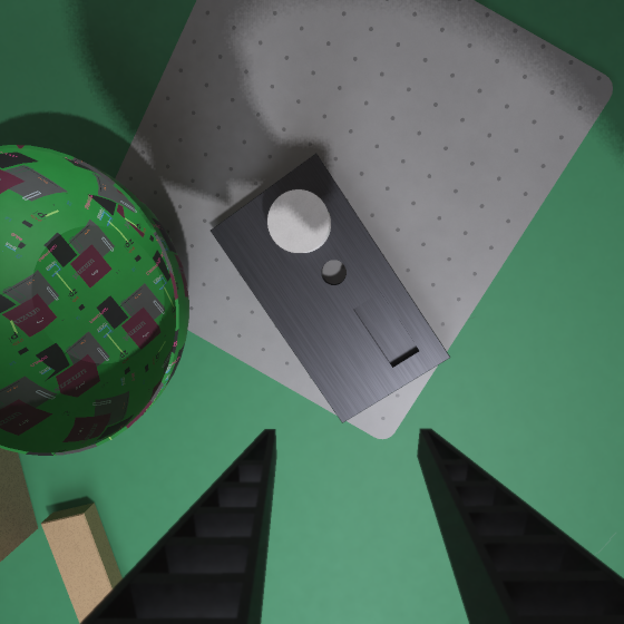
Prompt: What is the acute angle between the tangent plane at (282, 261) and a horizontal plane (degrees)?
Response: 0°.

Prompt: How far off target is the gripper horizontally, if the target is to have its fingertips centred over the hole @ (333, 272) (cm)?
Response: 4 cm.

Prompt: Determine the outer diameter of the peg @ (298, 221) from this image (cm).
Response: 4 cm.

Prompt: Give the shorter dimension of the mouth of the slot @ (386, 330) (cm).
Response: 2 cm.

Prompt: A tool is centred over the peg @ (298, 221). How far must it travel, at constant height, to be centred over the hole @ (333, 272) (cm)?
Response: 4 cm.

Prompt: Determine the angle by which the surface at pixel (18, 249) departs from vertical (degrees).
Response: 47°.

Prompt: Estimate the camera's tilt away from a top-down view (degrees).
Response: 9°.

